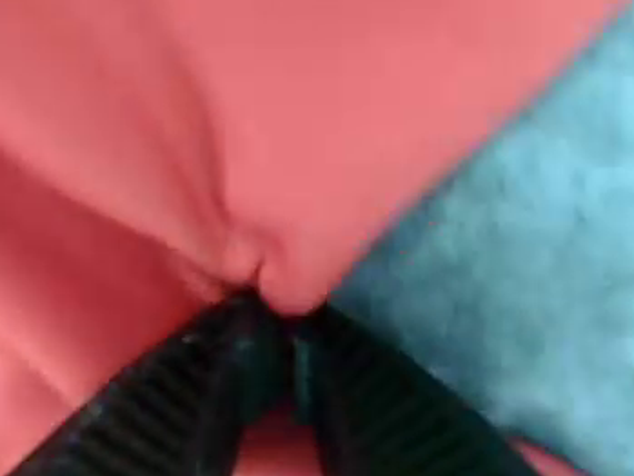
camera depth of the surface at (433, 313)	13 cm
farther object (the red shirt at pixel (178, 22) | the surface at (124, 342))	the surface at (124, 342)
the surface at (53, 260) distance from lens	13 cm
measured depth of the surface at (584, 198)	11 cm
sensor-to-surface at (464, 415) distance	10 cm
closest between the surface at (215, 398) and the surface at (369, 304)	the surface at (215, 398)
